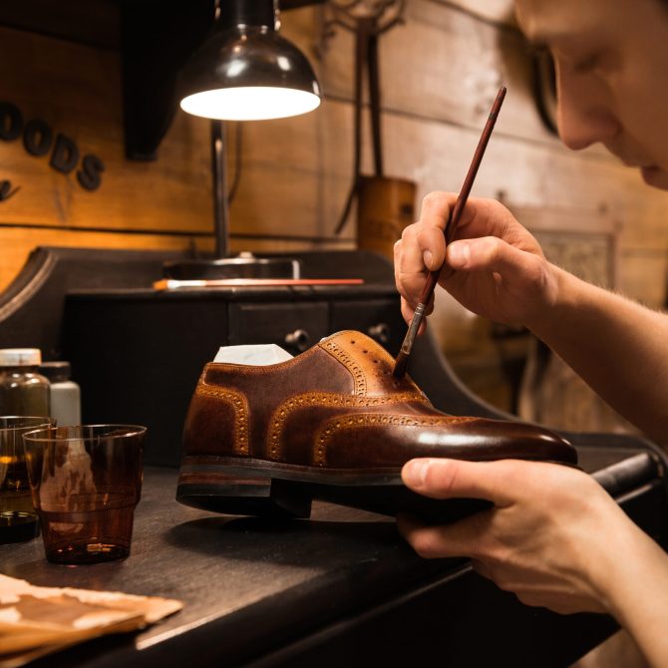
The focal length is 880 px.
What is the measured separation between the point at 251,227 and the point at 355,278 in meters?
0.28

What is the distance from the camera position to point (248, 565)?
713 mm

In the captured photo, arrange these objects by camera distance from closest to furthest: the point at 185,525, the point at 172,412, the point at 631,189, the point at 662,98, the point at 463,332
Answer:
the point at 662,98
the point at 185,525
the point at 172,412
the point at 463,332
the point at 631,189

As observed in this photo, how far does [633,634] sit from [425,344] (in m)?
0.84

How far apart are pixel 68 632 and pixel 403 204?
1377mm

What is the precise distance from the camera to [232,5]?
125 centimetres

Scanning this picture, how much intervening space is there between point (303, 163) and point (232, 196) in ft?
0.83

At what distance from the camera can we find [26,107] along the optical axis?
1339 millimetres

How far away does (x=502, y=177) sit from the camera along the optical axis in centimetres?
256

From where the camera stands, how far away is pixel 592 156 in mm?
3033

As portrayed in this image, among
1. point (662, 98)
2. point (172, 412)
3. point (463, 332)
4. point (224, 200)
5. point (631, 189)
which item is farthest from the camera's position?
point (631, 189)

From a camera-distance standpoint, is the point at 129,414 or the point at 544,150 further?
the point at 544,150

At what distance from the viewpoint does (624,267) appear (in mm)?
3186

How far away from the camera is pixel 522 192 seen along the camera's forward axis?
266cm

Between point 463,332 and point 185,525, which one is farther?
point 463,332

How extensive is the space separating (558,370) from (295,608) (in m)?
2.03

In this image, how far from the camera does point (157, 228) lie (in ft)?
5.12

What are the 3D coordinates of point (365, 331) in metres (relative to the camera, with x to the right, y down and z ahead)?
(0.05, 0.00, 1.32)

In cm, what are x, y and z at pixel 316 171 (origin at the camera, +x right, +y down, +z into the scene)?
(-4, -36, 194)

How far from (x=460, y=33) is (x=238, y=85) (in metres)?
1.40

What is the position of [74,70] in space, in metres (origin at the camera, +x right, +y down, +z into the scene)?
(-0.42, -0.42, 1.41)

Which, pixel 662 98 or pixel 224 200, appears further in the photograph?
pixel 224 200

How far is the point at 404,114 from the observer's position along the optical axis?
2207mm
